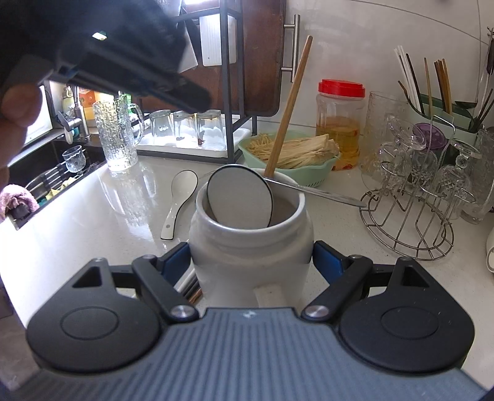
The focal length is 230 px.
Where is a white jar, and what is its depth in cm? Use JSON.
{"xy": [242, 267], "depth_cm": 10.3}
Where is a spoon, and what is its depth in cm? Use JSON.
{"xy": [184, 183], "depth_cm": 36.2}
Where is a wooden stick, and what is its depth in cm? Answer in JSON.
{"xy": [429, 92], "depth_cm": 30.8}
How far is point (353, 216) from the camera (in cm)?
30.6
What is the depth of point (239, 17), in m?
0.340
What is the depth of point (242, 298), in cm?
11.3
